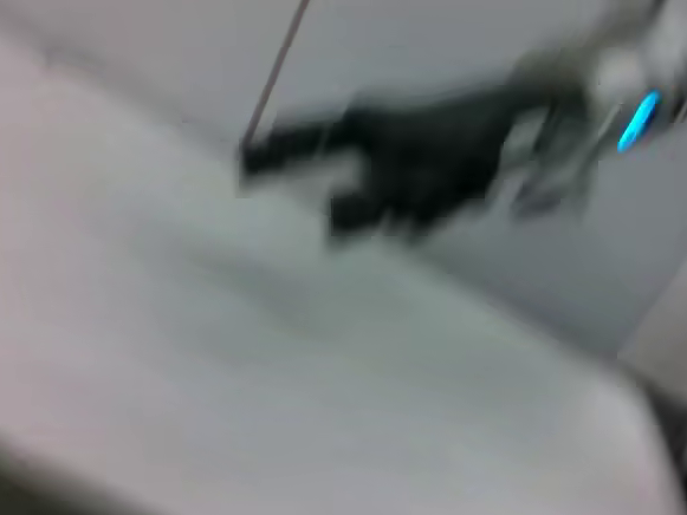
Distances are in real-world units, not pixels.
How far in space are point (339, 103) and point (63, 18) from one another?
246 millimetres

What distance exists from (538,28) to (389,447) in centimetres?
33.9

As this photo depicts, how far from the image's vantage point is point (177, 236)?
40.4 centimetres

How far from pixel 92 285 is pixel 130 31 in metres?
0.339

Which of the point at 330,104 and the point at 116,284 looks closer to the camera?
the point at 116,284

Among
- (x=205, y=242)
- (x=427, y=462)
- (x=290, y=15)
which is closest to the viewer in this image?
(x=427, y=462)

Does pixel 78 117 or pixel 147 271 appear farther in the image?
pixel 78 117

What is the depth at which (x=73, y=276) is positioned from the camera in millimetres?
330

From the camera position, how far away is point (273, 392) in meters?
0.321

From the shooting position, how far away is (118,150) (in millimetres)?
466

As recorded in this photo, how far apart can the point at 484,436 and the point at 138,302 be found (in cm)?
18.3

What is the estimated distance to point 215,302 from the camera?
1.190 ft

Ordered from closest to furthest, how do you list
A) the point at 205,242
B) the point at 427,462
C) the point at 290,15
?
the point at 427,462 → the point at 205,242 → the point at 290,15

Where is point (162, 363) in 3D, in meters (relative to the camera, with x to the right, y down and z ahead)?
(-0.077, 0.045, 0.305)

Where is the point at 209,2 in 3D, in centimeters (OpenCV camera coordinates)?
(-10.7, -20.4, 57.8)

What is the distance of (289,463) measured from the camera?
28.7 centimetres

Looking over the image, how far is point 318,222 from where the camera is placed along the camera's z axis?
509mm

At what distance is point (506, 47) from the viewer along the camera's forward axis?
532 millimetres

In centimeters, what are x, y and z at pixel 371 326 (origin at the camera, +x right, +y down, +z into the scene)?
(1.6, 4.0, 41.2)

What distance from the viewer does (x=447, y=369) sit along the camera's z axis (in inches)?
16.10

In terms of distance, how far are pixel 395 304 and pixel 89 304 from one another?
7.77 inches

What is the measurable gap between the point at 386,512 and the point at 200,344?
0.110 metres
